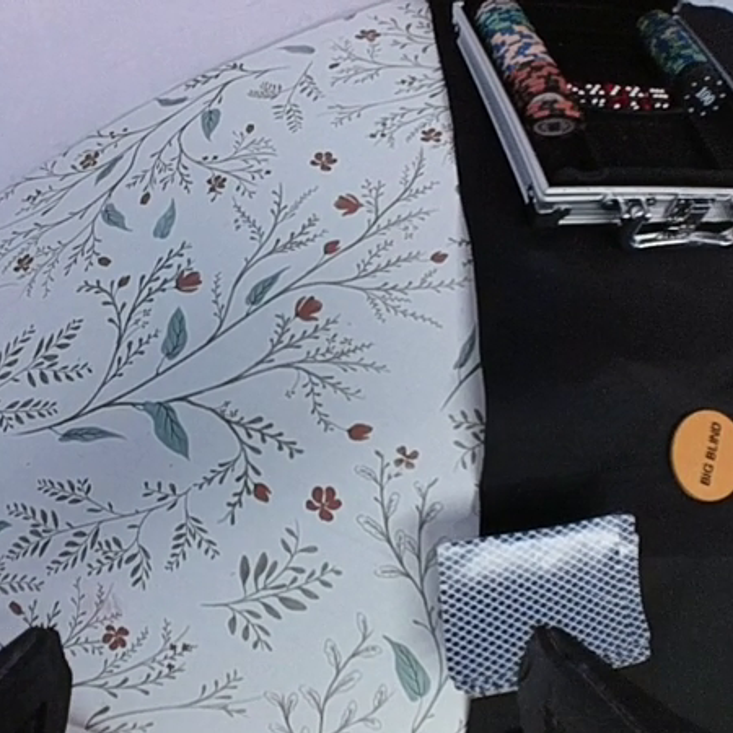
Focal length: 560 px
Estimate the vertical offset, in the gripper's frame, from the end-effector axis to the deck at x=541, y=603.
8.9 cm down
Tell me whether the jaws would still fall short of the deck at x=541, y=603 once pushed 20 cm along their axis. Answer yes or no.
No
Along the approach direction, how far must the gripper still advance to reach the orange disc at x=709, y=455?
13.4 cm
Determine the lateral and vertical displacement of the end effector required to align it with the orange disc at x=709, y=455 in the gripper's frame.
21.9 cm right; 4.8 cm down
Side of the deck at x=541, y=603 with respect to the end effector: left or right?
Right
